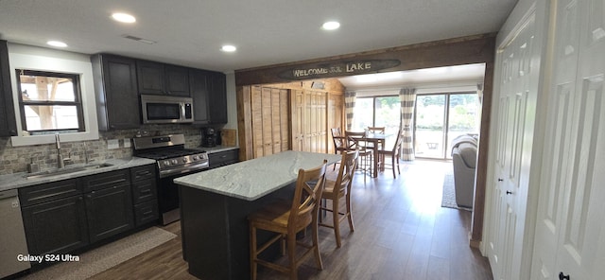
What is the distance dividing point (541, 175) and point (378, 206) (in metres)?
2.66

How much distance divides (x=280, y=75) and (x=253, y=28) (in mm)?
1566

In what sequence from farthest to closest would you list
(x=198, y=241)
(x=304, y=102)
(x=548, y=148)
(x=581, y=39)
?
(x=304, y=102) > (x=198, y=241) > (x=548, y=148) > (x=581, y=39)

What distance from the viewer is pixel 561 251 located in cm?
92

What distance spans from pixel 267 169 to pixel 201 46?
5.17 feet

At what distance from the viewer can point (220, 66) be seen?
394 cm

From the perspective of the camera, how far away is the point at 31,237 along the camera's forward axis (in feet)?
7.57

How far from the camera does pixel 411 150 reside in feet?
22.6

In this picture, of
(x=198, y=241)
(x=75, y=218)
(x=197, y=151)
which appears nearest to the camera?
(x=198, y=241)

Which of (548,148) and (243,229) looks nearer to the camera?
(548,148)

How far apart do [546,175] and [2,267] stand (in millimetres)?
3961

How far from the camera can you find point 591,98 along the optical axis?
79cm

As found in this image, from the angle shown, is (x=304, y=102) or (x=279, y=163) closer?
(x=279, y=163)

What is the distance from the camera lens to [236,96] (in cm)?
435

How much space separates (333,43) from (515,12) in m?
1.54

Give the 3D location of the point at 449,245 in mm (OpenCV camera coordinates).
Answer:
(1548, 1110, 2619)

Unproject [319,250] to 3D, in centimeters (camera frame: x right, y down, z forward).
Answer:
(18, 116, 262)

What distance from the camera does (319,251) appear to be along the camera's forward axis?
2367 mm

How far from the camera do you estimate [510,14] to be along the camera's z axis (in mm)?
1864

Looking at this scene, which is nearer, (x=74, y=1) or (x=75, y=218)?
(x=74, y=1)

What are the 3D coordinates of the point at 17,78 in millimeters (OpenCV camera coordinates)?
(-2983, -638, 2604)

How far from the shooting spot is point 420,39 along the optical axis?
2.59 m

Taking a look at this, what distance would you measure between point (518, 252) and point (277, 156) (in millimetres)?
2382
